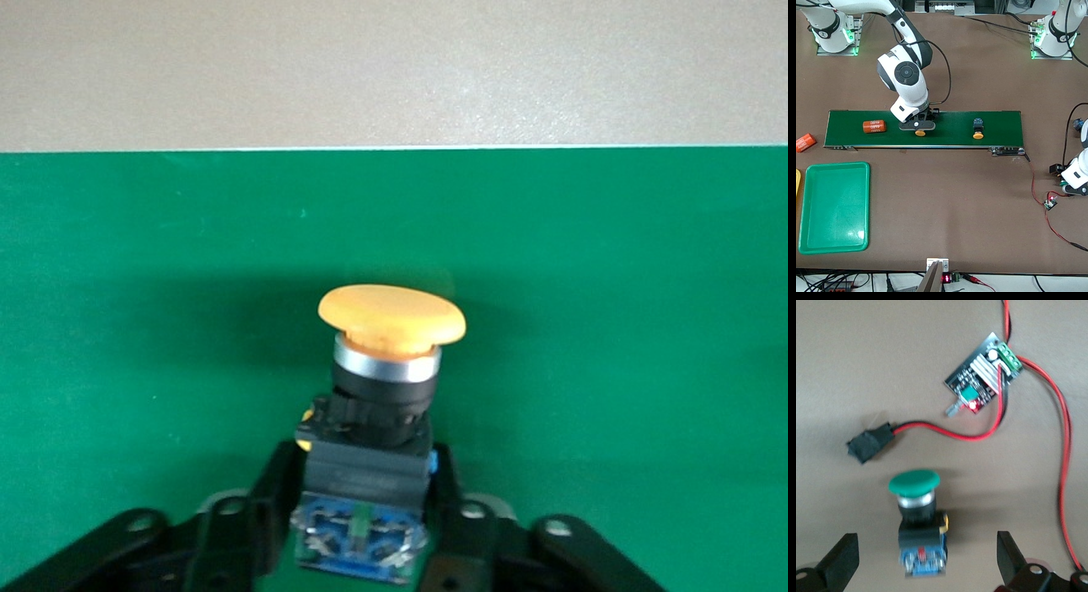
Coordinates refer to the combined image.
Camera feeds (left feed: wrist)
- Which one is farther, camera-wise: pixel <393, 131> or the yellow button at <390, 323>?
- pixel <393, 131>
- Depth to pixel <588, 120>, please.
- ~19.9 cm
- Is pixel <598, 134> more remote from the camera than pixel <209, 473>? True or false?
- true
- Taking 23 cm as the threshold, is pixel <313, 293> beyond it from the camera? True or false?
- false
